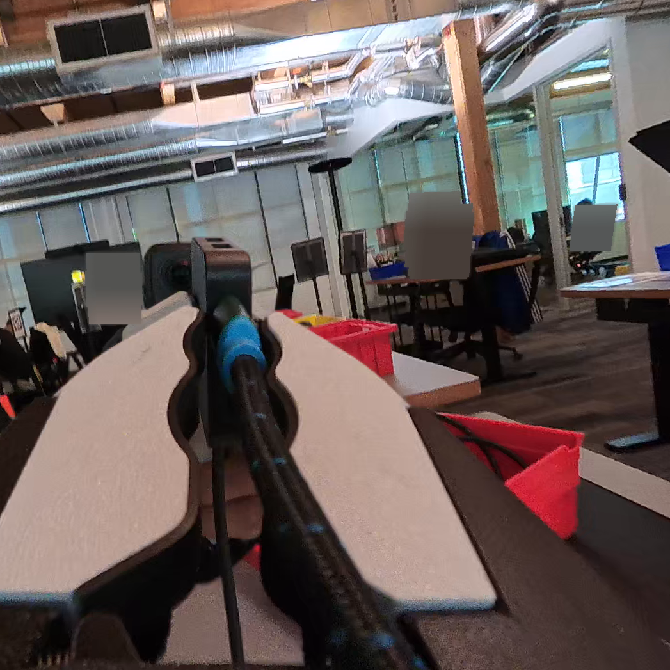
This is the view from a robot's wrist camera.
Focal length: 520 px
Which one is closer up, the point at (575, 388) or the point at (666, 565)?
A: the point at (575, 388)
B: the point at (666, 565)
B: the point at (666, 565)
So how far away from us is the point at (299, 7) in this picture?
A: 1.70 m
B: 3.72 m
B: 3.72 m
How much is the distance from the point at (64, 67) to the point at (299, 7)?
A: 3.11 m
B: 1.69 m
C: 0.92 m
B: 1.69 m
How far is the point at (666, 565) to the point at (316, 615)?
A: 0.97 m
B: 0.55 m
B: 0.55 m
